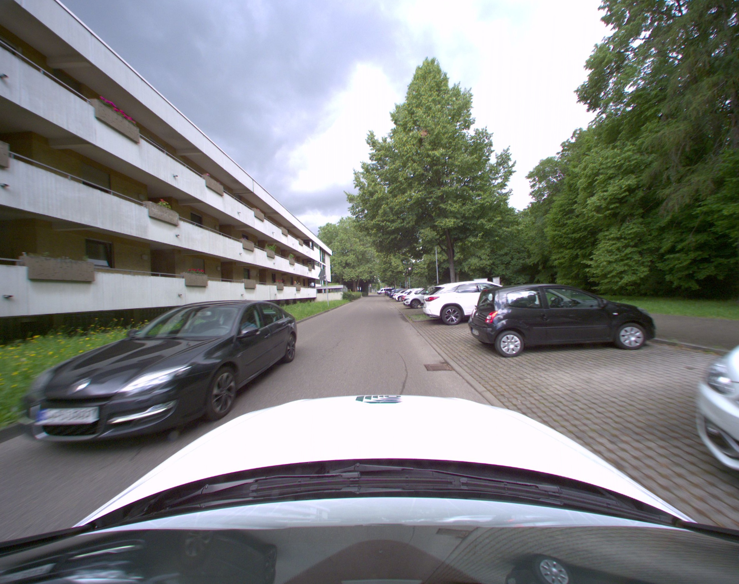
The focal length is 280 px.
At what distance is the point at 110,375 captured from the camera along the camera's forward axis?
9.58 ft

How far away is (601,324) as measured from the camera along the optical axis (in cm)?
560

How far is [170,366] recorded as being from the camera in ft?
9.97

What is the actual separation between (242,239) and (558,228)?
1059 inches

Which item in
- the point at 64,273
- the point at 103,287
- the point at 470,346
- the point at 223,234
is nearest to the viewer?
the point at 470,346

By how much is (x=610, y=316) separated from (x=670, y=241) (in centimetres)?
1409

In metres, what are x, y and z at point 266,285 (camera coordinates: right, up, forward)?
(-8.85, 0.37, 22.62)

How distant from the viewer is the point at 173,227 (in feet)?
41.4

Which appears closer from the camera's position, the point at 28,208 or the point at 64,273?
the point at 28,208

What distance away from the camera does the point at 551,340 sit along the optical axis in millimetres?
5630

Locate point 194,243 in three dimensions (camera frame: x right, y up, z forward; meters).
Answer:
(-9.10, 2.35, 13.92)

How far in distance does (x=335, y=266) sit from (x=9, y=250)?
63372 mm

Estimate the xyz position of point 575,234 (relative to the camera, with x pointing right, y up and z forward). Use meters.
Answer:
(16.79, 4.64, 23.16)

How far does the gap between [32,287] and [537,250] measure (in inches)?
1594

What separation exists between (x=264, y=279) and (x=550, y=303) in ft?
80.4

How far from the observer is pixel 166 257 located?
14551 mm

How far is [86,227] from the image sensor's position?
914cm

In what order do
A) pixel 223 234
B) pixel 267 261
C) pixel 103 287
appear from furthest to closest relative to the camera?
pixel 267 261 → pixel 223 234 → pixel 103 287

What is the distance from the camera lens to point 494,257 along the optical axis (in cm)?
4200

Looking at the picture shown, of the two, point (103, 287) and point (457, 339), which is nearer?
point (457, 339)

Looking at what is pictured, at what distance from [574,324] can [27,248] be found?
15463mm

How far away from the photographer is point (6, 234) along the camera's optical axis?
8.75m
